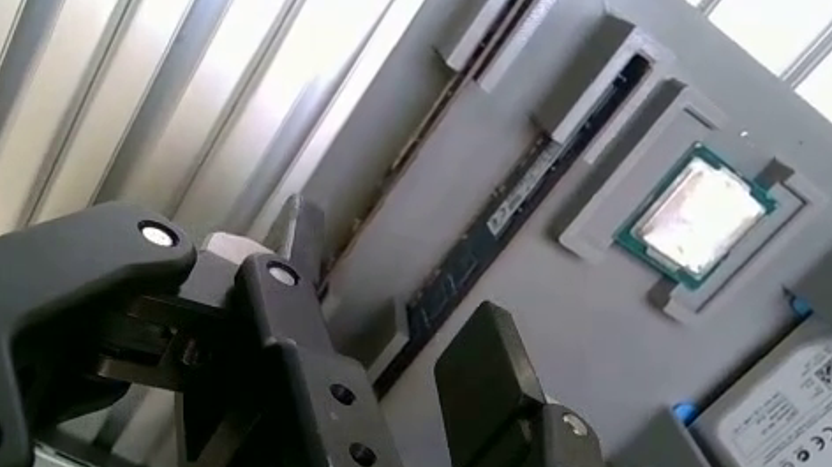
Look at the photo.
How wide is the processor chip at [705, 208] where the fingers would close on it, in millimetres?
35 millimetres.
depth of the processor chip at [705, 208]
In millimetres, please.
214 millimetres.
